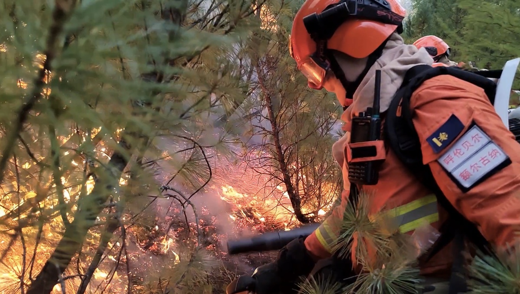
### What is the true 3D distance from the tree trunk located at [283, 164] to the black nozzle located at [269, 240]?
roughly 1.12 m

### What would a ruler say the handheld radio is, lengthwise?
roughly 0.26 m

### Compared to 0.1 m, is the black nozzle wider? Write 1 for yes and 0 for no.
0

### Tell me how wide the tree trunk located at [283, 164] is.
roughly 0.04 m

